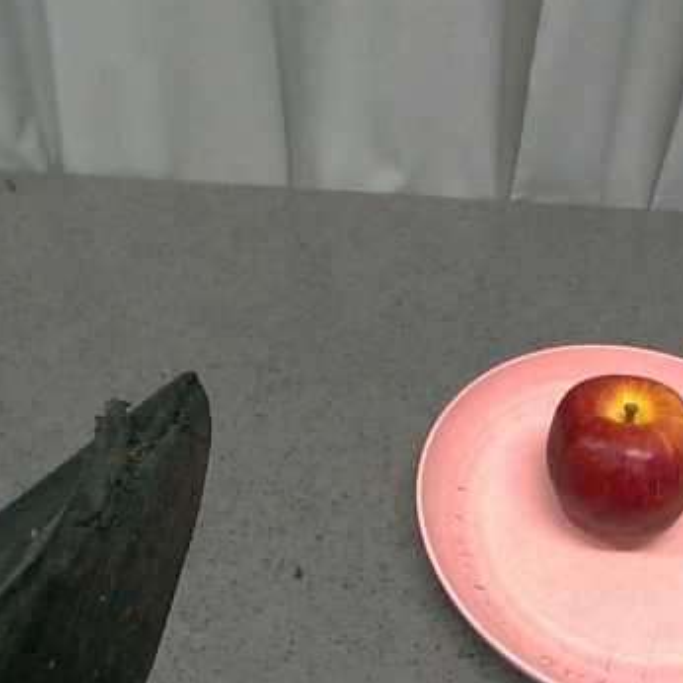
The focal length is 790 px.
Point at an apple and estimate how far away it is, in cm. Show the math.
Position in the image: (622, 441)
Endpoints: (607, 376), (641, 544)
Apparent size = √((641 - 607)² + (544 - 376)²) = 171 px
Actual size ≈ 8.3 cm
Distance = focal length · actual size / apparent size = 790 · 8.3 / 171 = 38.3 cm
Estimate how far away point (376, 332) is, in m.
0.545
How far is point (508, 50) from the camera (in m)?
0.645
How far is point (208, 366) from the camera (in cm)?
51.0
